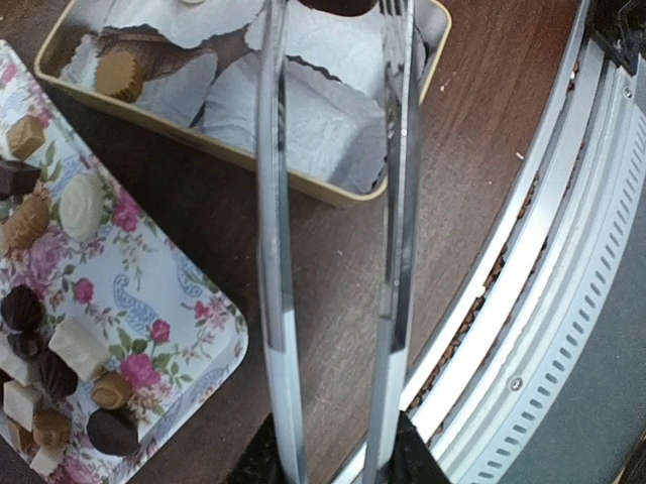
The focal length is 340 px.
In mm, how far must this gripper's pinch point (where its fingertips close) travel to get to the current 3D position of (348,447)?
121

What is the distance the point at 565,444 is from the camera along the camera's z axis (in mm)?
213

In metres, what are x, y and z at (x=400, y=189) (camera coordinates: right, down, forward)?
(0.012, -0.011, 0.056)

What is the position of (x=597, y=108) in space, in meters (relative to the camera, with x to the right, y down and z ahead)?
(0.220, -0.119, 0.206)

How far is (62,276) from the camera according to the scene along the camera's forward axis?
0.158m

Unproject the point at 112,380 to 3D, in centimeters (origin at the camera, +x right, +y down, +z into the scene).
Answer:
(-12.6, 7.4, 15.8)

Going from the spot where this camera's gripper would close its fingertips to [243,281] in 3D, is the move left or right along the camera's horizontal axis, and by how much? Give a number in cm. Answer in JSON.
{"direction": "left", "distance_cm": 4.8}

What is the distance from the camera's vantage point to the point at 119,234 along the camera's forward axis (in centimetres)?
16.4

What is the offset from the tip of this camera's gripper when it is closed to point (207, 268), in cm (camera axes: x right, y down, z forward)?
(-6.8, -4.4, 8.2)

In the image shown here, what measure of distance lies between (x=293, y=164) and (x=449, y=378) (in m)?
0.159

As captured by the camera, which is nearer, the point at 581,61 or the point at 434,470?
the point at 434,470

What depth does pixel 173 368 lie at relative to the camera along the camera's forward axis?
0.171m

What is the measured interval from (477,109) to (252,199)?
0.150 metres

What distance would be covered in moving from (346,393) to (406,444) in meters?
0.122

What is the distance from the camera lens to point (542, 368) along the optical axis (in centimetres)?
20.4

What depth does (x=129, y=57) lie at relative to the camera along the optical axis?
0.463 ft

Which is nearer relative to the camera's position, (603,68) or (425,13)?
(425,13)

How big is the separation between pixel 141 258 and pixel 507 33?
0.287 metres

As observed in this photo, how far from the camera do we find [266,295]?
0.204 ft

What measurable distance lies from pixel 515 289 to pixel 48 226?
296mm

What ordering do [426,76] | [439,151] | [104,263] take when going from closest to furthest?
[426,76], [104,263], [439,151]

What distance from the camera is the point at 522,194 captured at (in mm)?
198

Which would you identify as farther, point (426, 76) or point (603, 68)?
point (603, 68)

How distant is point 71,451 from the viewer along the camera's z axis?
0.162m

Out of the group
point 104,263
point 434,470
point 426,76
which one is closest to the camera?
point 434,470

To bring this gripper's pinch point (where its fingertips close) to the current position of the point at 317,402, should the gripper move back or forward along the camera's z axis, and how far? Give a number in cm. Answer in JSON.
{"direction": "forward", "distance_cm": 9.4}

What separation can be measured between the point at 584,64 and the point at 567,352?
23.9cm
